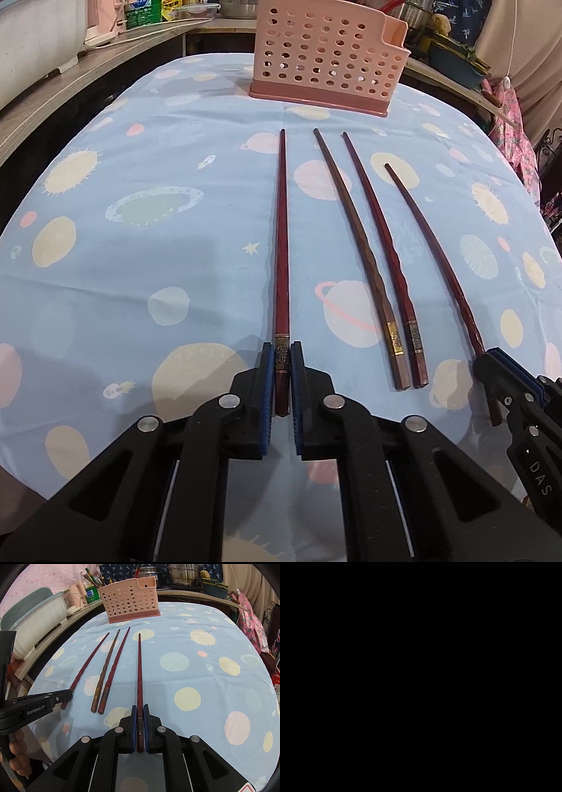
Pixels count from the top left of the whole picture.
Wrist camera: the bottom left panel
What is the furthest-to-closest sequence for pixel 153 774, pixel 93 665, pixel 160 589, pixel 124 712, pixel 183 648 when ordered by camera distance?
pixel 160 589
pixel 93 665
pixel 183 648
pixel 124 712
pixel 153 774

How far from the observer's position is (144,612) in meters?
0.304

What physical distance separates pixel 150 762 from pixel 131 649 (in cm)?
19.4

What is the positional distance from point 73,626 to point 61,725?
1.641 feet

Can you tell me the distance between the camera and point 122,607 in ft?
0.964

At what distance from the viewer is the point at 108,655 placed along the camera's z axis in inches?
8.43

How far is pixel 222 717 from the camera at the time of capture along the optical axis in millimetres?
102

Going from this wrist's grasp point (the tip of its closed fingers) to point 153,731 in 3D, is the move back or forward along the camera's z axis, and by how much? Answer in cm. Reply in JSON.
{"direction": "back", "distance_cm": 5.6}

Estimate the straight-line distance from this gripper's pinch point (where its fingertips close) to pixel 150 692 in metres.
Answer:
0.030

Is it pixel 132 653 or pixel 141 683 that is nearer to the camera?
pixel 141 683

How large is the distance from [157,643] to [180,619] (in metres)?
0.146

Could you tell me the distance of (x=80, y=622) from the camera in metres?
0.458

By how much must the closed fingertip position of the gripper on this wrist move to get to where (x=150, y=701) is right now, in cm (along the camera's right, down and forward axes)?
(1.1, -1.1, 0.8)

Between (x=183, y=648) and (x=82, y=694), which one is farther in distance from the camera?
(x=183, y=648)

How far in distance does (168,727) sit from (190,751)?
60mm

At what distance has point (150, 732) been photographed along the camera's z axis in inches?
2.78

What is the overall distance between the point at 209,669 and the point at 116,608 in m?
0.334

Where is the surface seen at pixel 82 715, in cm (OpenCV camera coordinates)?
(-8.7, 5.0, 14.2)

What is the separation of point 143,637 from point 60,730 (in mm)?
251

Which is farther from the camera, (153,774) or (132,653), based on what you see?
(132,653)

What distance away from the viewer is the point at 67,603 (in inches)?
20.98

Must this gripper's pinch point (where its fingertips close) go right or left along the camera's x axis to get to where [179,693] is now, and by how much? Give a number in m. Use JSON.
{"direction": "right", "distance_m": 0.050}

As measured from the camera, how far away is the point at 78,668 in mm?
216

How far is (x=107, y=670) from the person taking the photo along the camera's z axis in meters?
0.188

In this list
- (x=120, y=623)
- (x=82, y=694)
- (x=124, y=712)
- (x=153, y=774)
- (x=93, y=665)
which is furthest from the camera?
(x=120, y=623)

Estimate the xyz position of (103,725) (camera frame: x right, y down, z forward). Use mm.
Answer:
(-49, 56, 129)

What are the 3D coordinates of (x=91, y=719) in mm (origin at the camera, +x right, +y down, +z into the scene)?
(-70, 53, 137)
